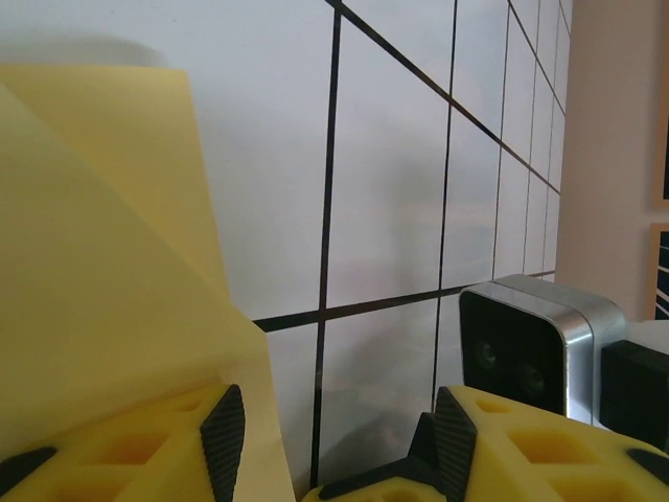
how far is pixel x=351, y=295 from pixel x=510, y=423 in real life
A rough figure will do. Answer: About 8 cm.
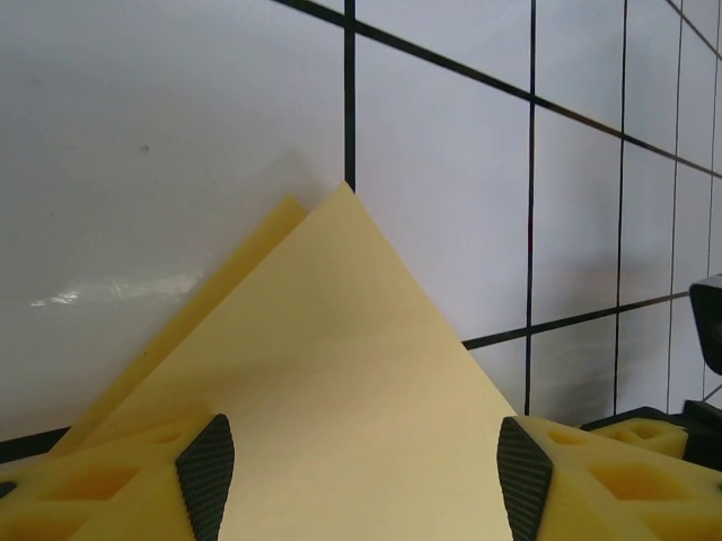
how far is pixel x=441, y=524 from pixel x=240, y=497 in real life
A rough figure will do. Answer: About 9 cm.
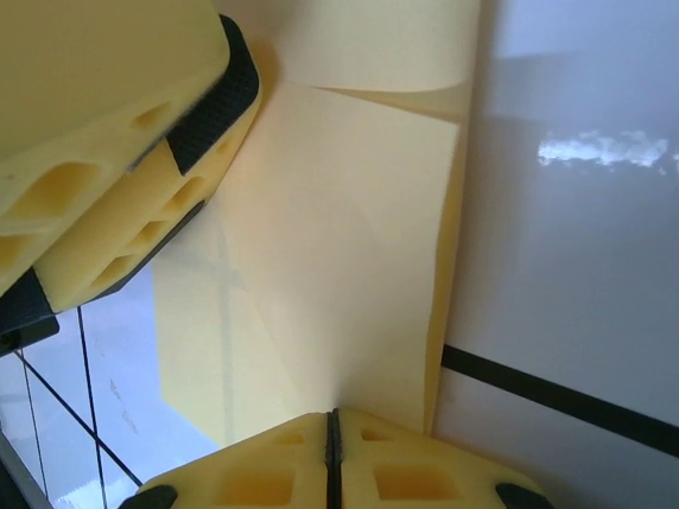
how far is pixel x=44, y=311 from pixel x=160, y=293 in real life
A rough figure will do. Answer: About 4 cm.
